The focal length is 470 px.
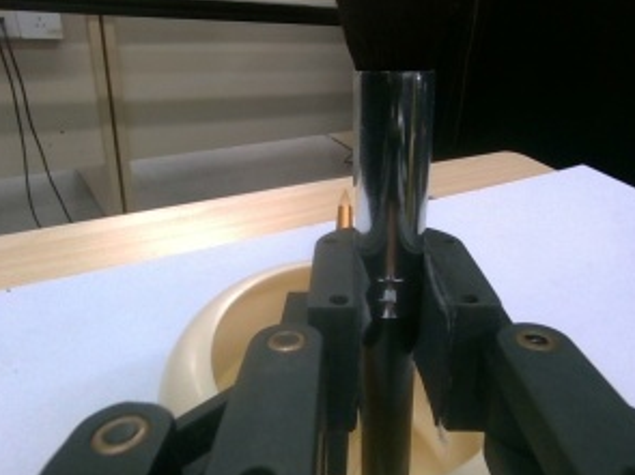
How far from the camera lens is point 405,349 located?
0.307 feet

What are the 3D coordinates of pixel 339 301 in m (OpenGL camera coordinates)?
(0.004, -0.011, -0.079)

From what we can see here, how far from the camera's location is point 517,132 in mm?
1258

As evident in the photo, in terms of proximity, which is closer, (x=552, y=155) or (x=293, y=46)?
(x=552, y=155)

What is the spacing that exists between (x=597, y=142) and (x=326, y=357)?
1192mm

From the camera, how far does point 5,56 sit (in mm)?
1096

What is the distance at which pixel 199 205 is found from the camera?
419 millimetres

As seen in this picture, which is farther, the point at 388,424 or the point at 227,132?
the point at 227,132

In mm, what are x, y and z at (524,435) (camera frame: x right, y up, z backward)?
(27, -26, -59)

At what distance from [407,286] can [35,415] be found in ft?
0.63

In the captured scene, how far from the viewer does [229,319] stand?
0.13 metres

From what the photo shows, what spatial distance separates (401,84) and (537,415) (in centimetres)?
5.6

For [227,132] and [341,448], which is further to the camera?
[227,132]

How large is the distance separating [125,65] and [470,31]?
37.84 inches

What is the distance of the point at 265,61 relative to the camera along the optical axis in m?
1.50

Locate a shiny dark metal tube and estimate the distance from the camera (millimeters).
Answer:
[394, 175], 86 millimeters

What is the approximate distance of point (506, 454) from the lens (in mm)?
70

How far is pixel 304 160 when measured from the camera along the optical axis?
1.95 meters
